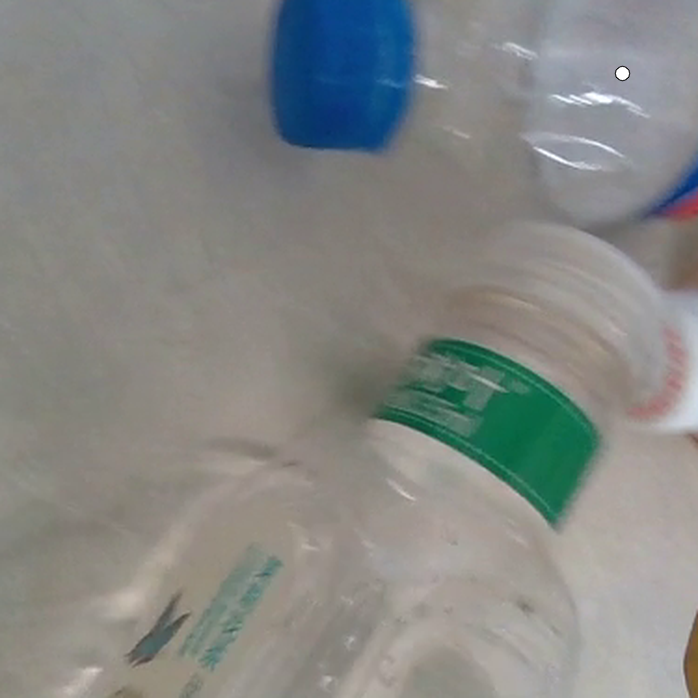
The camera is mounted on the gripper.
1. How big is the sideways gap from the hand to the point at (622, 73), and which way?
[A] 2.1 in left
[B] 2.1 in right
B
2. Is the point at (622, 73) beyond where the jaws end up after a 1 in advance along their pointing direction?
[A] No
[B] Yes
B
